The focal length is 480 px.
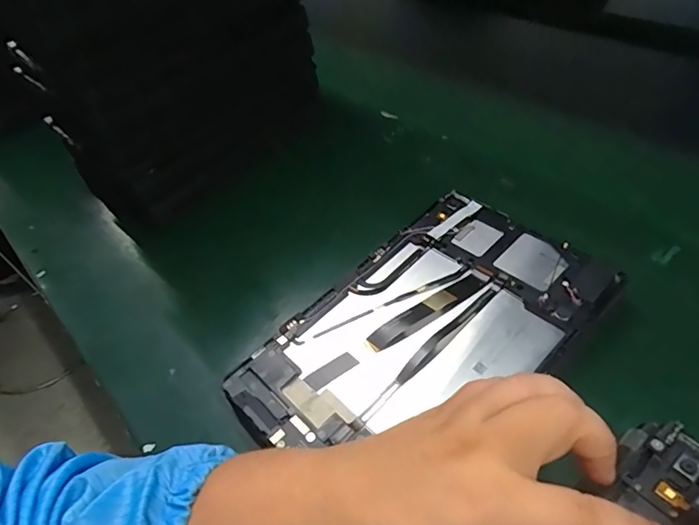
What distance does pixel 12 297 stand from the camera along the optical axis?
1492 mm

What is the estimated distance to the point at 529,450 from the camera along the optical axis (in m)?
0.188

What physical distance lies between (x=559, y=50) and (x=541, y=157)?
0.259 metres

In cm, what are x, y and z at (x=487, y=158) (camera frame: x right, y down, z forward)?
(34.5, -25.9, 120.8)

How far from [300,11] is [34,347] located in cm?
124.8

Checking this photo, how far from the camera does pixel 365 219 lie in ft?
3.891

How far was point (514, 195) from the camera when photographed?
4.229 feet

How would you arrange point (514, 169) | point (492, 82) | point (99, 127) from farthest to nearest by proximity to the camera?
1. point (514, 169)
2. point (492, 82)
3. point (99, 127)

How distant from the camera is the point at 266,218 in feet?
3.003

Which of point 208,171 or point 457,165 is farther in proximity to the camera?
point 457,165

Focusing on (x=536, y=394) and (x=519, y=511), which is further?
(x=536, y=394)

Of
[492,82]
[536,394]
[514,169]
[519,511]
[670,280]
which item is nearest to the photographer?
[519,511]

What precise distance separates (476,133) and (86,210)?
2.977ft

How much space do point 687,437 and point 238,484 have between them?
0.200 metres

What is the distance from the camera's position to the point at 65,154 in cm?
61.0

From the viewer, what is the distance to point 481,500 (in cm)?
18.1

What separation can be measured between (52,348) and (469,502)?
142.2 cm

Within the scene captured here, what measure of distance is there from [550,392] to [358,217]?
3.240ft

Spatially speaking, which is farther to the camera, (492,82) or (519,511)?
(492,82)

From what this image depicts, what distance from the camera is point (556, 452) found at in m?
0.188

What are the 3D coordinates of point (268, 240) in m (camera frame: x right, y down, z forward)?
(-0.161, -0.044, 0.965)

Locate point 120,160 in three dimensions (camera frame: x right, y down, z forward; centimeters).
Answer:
(-22.3, -9.9, 47.1)

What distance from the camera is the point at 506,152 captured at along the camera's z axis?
1208mm
